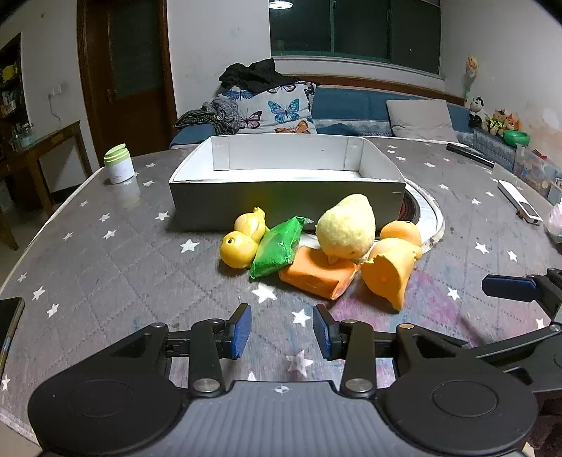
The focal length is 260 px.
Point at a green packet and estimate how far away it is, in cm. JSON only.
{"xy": [277, 249], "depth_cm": 24.6}
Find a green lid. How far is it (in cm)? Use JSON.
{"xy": [116, 153], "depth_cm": 46.1}
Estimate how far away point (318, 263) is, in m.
0.242
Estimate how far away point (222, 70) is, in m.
1.664
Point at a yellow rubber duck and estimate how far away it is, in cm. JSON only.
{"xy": [242, 242], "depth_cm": 25.7}
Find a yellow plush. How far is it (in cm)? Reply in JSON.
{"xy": [345, 228], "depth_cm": 21.5}
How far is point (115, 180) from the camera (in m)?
0.487
